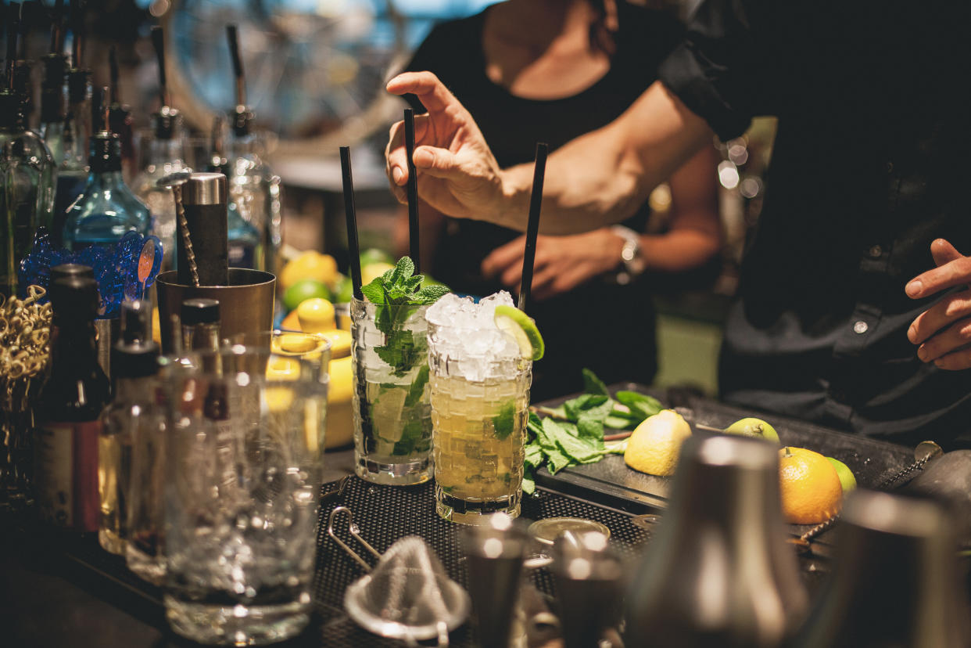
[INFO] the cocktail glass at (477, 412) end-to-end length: 16.7 centimeters
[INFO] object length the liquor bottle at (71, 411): 17.6 centimeters
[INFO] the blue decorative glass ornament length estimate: 10.7 centimeters
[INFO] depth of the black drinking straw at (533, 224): 91.2 centimeters
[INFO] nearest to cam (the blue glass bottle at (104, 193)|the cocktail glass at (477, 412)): The cocktail glass
